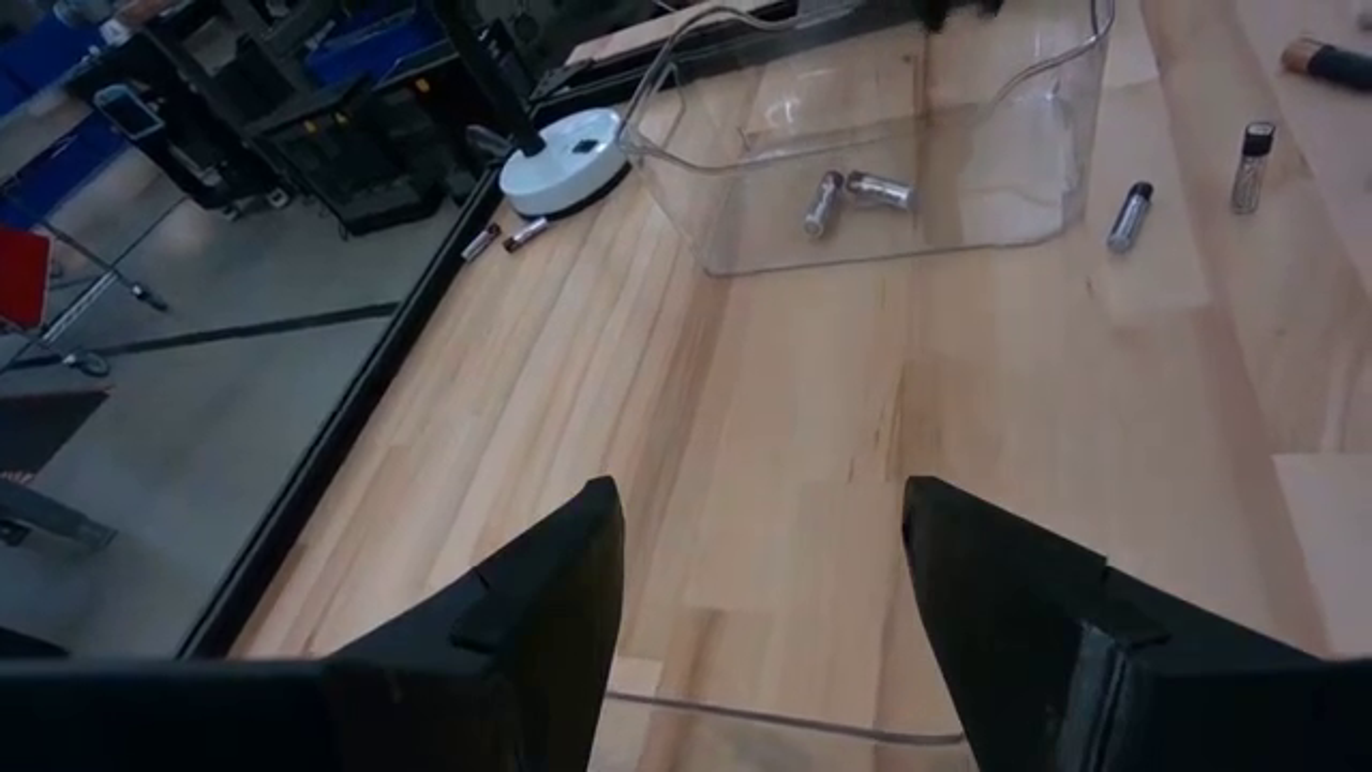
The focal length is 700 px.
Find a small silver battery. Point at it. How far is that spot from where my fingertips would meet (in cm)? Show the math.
Where the fingertips would meet: pixel (755, 513), depth ~ 11.0 cm
Small silver battery: pixel (873, 189), depth ~ 36.7 cm
Ahead = object depth - fingertip depth = 36.7 - 11.0 = 25.7 cm
Right of the fingertips ~ 8.7 cm
Down from the fingertips ~ -12.6 cm
Total distance = sqrt(ahead**2 + right**2 + down**2) = sqrt(25.7**2 + 8.7**2 + (-12.6)**2) = 29.9 cm
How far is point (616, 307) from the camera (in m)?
0.482
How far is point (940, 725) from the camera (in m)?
0.248
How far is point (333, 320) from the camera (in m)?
2.630
